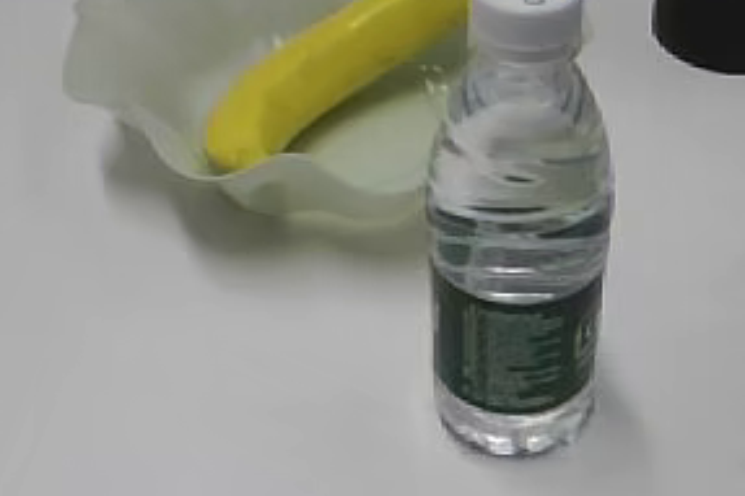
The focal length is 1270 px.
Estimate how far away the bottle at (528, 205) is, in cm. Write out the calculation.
Physical size ≈ 5.5 cm
Opposite edges: (427, 205), (611, 205)
Size in the image = 611 − 427 = 184 px
Depth = focal length × physical size / size in the image = 1270 × 5.5 / 184 = 38.0 cm
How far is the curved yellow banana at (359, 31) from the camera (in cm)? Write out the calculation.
Physical size ≈ 3.0 cm
Opposite edges: (343, 8), (386, 69)
Size in the image = √((386 − 343)² + (69 − 8)²) = 75 px
Depth = focal length × physical size / size in the image = 1270 × 3.0 / 75 = 50.8 cm
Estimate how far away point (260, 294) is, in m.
0.499
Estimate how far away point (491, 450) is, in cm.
44.9
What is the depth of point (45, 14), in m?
0.617
